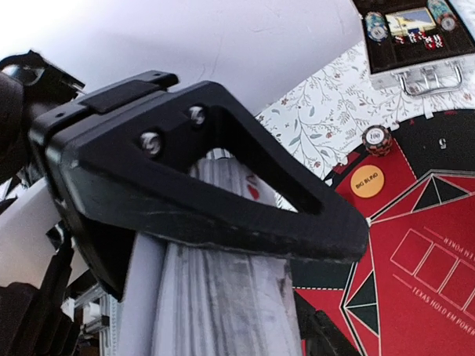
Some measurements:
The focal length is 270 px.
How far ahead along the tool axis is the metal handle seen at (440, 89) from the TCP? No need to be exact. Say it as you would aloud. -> twenty-nine centimetres
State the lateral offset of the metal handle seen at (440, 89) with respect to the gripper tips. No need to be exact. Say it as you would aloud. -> twenty-nine centimetres right
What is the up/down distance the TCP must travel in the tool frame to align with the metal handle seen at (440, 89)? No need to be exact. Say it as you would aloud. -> eight centimetres up
